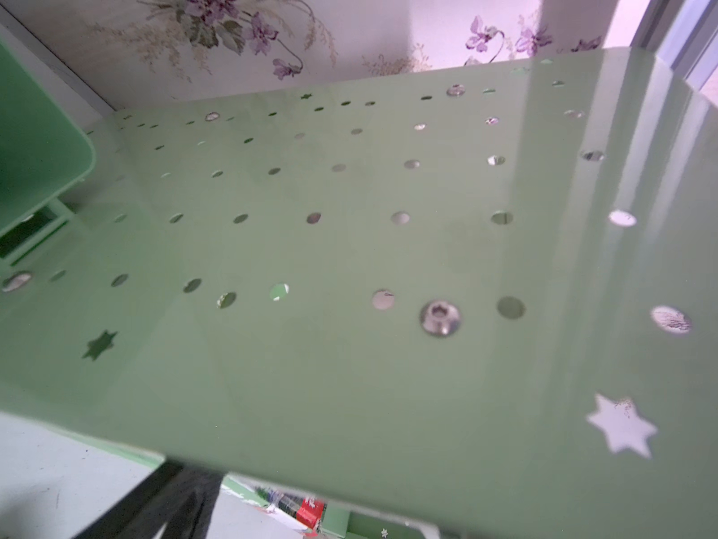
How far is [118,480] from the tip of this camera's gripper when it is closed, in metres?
0.30

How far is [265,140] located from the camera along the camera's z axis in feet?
0.51

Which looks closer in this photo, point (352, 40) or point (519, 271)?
point (519, 271)

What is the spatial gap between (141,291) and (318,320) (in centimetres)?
6.3

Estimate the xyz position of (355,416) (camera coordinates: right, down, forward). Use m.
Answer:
(0.000, 0.027, 0.060)

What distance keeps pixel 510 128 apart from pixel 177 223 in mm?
135

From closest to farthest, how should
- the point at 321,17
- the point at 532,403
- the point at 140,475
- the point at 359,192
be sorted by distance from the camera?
the point at 532,403
the point at 359,192
the point at 321,17
the point at 140,475

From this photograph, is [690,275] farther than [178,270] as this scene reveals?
No

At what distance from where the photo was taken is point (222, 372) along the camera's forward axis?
0.07 metres

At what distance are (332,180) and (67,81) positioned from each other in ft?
0.85

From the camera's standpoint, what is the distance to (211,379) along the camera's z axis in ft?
0.24

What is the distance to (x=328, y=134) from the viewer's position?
14.7cm

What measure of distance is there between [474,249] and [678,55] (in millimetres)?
154

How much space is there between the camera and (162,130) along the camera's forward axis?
200mm

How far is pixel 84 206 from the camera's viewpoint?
0.491 ft

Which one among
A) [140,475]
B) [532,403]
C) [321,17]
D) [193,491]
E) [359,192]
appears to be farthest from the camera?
[140,475]

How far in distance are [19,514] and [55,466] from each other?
0.03 metres

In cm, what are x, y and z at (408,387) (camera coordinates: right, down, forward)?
(1.0, 2.3, 6.2)

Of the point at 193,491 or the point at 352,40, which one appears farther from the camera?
the point at 352,40

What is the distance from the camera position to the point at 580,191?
0.282 ft

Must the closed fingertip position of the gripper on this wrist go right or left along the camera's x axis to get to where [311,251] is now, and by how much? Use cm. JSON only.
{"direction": "left", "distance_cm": 2.0}

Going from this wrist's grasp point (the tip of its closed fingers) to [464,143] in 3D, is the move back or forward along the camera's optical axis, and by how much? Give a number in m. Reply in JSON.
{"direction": "forward", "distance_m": 0.020}

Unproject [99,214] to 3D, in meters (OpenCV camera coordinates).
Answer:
(-0.115, -0.023, 0.141)

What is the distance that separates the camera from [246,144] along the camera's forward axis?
0.16 metres

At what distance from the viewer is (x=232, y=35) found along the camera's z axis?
22.8 cm

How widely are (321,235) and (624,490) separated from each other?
8.6 centimetres

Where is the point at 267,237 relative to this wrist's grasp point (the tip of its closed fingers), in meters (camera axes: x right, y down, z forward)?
(-0.036, -0.059, 0.008)
